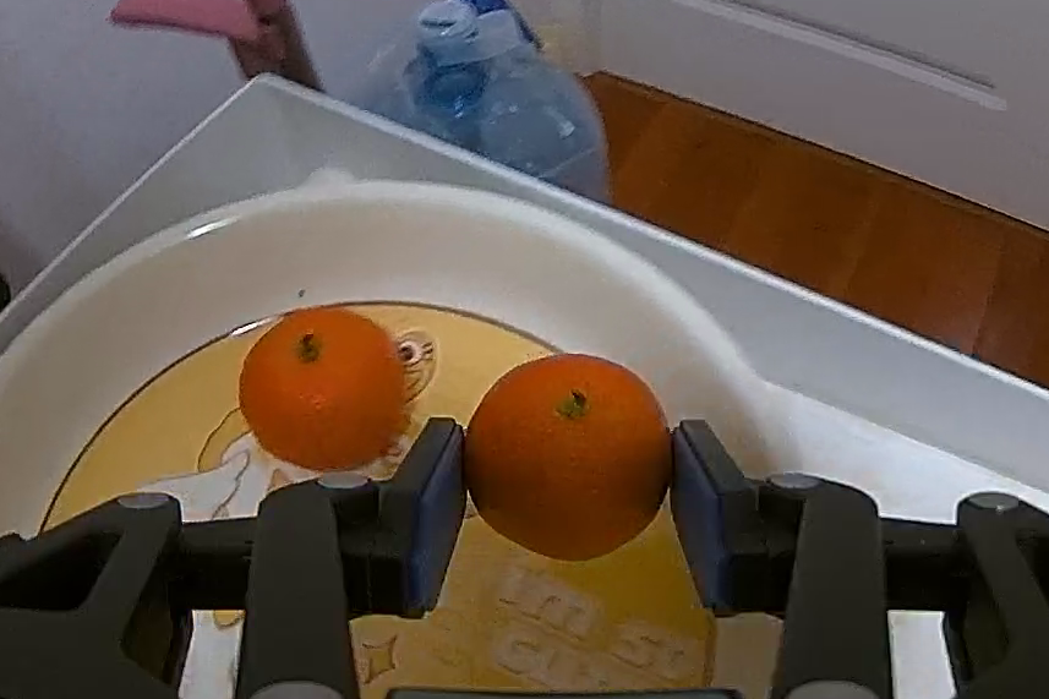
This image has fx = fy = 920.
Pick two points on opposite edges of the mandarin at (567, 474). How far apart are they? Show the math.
Actual size ≈ 3.2 cm
Opposite edges: (567, 354), (567, 561)
Size in pixels = 561 - 354 = 207 px
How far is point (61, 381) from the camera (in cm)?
20.7
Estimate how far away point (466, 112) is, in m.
0.832
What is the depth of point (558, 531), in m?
0.128
